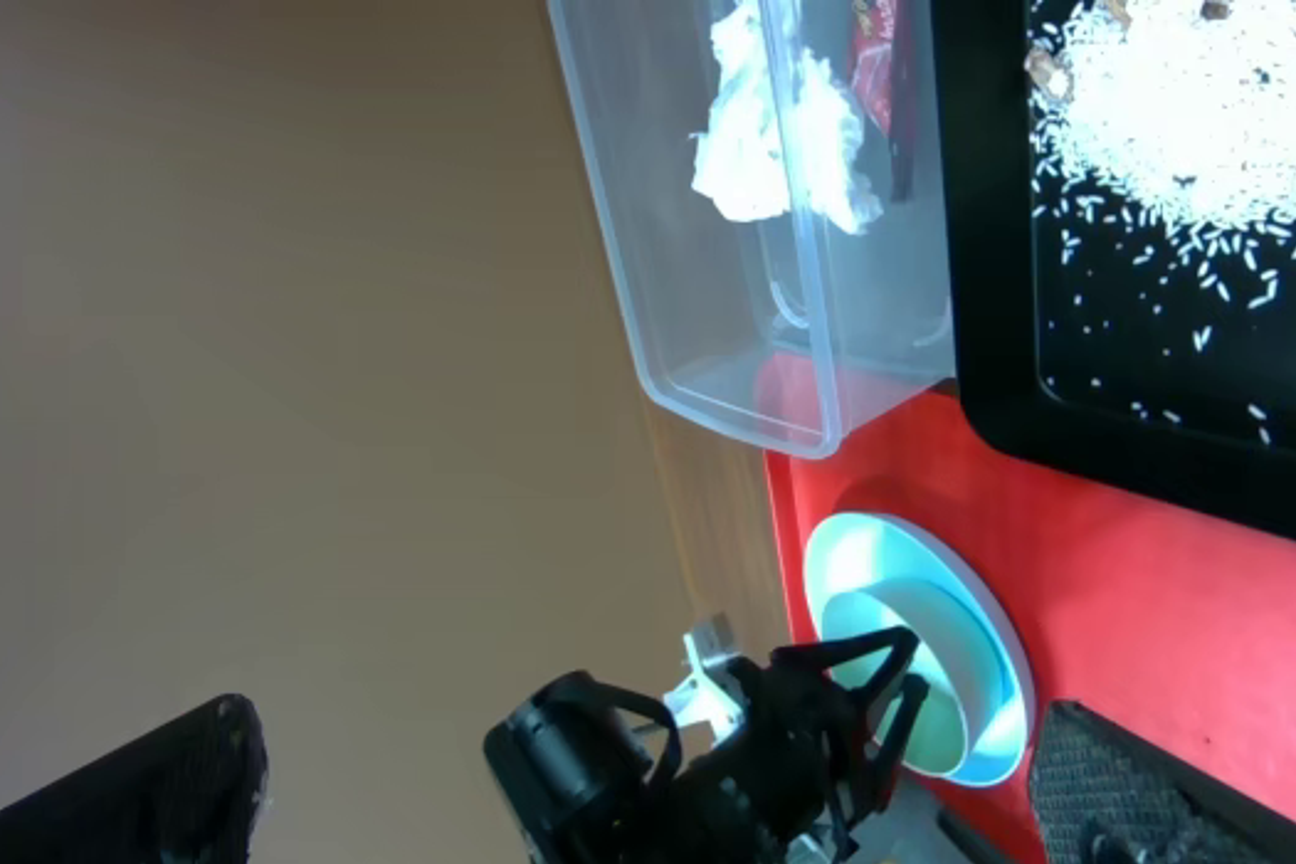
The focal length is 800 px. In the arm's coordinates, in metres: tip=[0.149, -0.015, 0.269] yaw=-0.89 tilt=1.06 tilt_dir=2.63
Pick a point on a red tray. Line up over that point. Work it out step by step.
Red tray: pixel (1242, 643)
Where the gripper would land: right of the picture
Gap right in the picture ≈ 0.011 m (measured in the arm's xy plane; from this camera angle, the point appears left of the landing spot)
Gap up in the picture ≈ -0.192 m
Picture right, in the arm's axes = (cos(yaw), sin(yaw)) = (cos(-0.89), sin(-0.89)) = (0.629, -0.777)
Picture up, in the arm's axes = (-sin(yaw), cos(yaw)) = (0.777, 0.629)
Move = gap right · picture right + gap up · picture up = 0.011 · (0.629, -0.777) + (-0.192) · (0.777, 0.629) = (-0.142, -0.129) m
Target = tip + move = (0.149, -0.015) + (-0.142, -0.129) = (0.007, -0.144) m
Distance to move = √((-0.142)² + (-0.129)²) = 0.192 m
Already lined up (within 0.02 m)? 0.192 ≥ 0.02, so no
